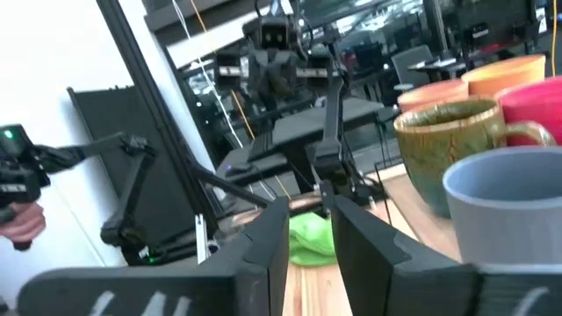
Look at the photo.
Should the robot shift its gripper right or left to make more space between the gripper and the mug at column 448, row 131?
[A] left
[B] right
A
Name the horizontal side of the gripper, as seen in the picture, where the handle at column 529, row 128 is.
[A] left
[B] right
B
